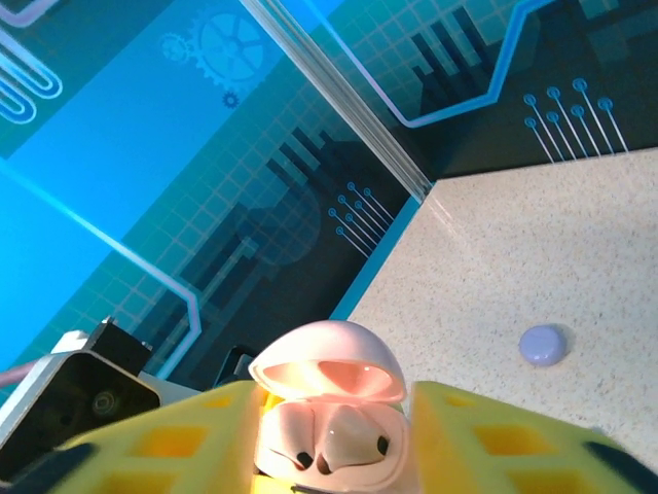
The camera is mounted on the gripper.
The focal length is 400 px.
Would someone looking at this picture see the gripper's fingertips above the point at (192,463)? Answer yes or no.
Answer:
Yes
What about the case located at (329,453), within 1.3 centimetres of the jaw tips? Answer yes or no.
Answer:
No
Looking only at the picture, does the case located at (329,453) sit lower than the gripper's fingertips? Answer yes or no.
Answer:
Yes
